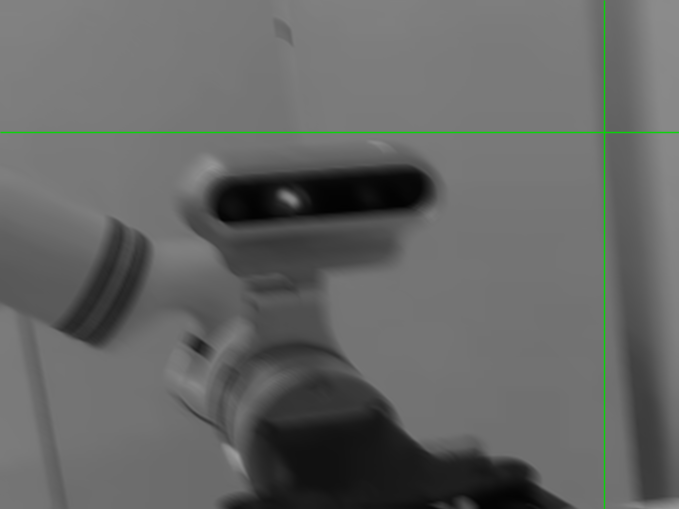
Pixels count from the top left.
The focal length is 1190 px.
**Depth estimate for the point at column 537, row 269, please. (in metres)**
1.24 m

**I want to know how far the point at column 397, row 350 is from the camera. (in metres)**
1.25 m

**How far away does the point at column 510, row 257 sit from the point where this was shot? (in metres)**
1.23 m

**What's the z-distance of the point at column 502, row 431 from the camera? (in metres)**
1.27 m

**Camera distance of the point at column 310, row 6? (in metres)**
1.19 m

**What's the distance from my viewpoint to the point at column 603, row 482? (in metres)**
1.29 m

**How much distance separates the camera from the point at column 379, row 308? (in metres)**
1.24 m

